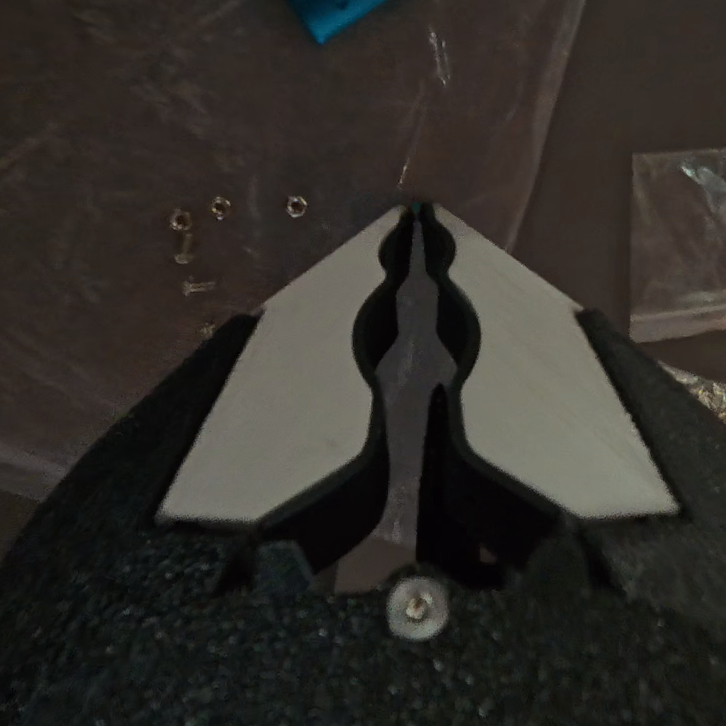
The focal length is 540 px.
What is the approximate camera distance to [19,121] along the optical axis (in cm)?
13.7

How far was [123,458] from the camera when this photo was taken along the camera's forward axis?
3.07 inches

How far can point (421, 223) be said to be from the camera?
5.62 inches

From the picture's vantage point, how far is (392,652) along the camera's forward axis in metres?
0.055

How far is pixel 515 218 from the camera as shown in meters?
0.152

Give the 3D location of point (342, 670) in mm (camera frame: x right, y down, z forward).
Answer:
(-1, 26, 54)

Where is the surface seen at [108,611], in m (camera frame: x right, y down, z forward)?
(-0.025, 0.024, 0.064)

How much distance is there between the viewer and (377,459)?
2.99 inches

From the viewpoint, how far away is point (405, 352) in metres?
0.167

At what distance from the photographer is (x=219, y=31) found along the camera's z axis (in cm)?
13.0

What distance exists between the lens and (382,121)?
139 millimetres
